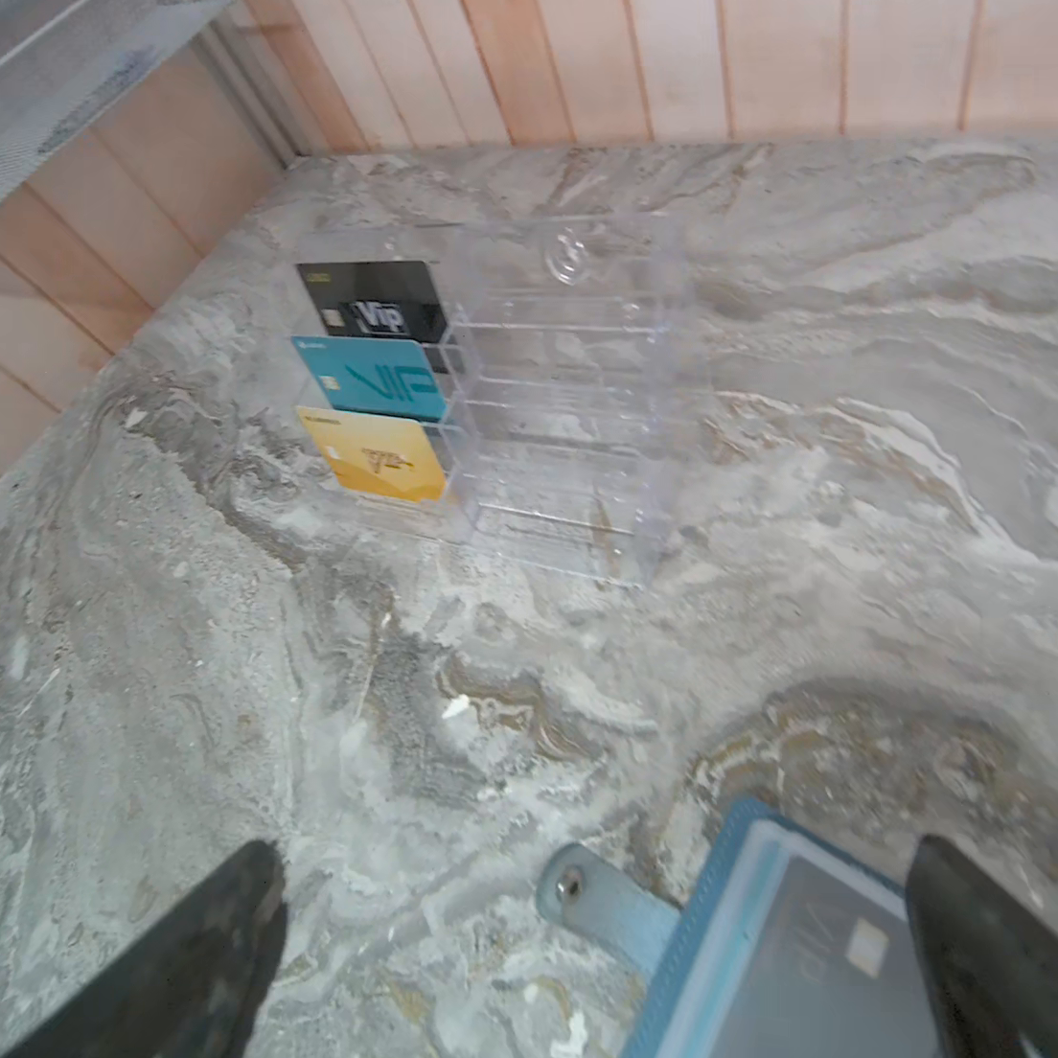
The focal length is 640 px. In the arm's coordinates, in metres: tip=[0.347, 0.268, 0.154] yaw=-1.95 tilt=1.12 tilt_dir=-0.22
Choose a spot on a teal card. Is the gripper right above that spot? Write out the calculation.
Teal card: pixel (378, 378)
Spot straight below the gripper: (722, 938)
Offset right in the image ≈ -0.134 m
Offset up in the image ≈ 0.223 m
Image right, in the arm's axes = (cos(yaw), sin(yaw)) = (cos(-1.95), sin(-1.95)) = (-0.370, -0.929)
Image up, in the arm's axes = (-sin(yaw), cos(yaw)) = (0.929, -0.370)
Move = offset right · image right + offset up · image up = -0.134 · (-0.370, -0.929) + 0.223 · (0.929, -0.370) = (0.257, 0.042) m
New position = tip + move = (0.347, 0.268) + (0.257, 0.042) = (0.604, 0.310) m
Distance to move = √(0.257² + 0.042²) = 0.260 m
Lined up (within 0.02 m)? 0.260 ≥ 0.02, so no
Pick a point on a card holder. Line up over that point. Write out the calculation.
Card holder: pixel (751, 938)
Spot straight below the gripper: (722, 938)
Offset right in the image ≈ 0.009 m
Offset up in the image ≈ -0.001 m
Image right, in the arm's axes = (cos(yaw), sin(yaw)) = (cos(-1.95), sin(-1.95)) = (-0.370, -0.929)
Image up, in the arm's axes = (-sin(yaw), cos(yaw)) = (0.929, -0.370)
Move = offset right · image right + offset up · image up = 0.009 · (-0.370, -0.929) + (-0.001) · (0.929, -0.370) = (-0.004, -0.008) m
New position = tip + move = (0.347, 0.268) + (-0.004, -0.008) = (0.343, 0.260) m
Distance to move = √((-0.004)² + (-0.008)²) = 0.009 m
Already lined up (within 0.02 m)? 0.009 < 0.02, so yes
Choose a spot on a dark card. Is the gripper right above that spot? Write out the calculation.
Dark card: pixel (830, 979)
Spot straight below the gripper: (722, 938)
Offset right in the image ≈ 0.029 m
Offset up in the image ≈ -0.010 m
Image right, in the arm's axes = (cos(yaw), sin(yaw)) = (cos(-1.95), sin(-1.95)) = (-0.370, -0.929)
Image up, in the arm's axes = (-sin(yaw), cos(yaw)) = (0.929, -0.370)
Move = offset right · image right + offset up · image up = 0.029 · (-0.370, -0.929) + (-0.010) · (0.929, -0.370) = (-0.020, -0.023) m
New position = tip + move = (0.347, 0.268) + (-0.020, -0.023) = (0.327, 0.245) m
Distance to move = √((-0.020)² + (-0.023)²) = 0.030 m
Lined up (within 0.02 m)? 0.030 ≥ 0.02, so no
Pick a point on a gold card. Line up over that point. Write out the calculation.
Gold card: pixel (378, 452)
Spot straight below the gripper: (722, 938)
Offset right in the image ≈ -0.145 m
Offset up in the image ≈ 0.199 m
Image right, in the arm's axes = (cos(yaw), sin(yaw)) = (cos(-1.95), sin(-1.95)) = (-0.370, -0.929)
Image up, in the arm's axes = (-sin(yaw), cos(yaw)) = (0.929, -0.370)
Move = offset right · image right + offset up · image up = -0.145 · (-0.370, -0.929) + 0.199 · (0.929, -0.370) = (0.239, 0.061) m
New position = tip + move = (0.347, 0.268) + (0.239, 0.061) = (0.586, 0.329) m
Distance to move = √(0.239² + 0.061²) = 0.247 m
Already lined up (within 0.02 m)? 0.247 ≥ 0.02, so no
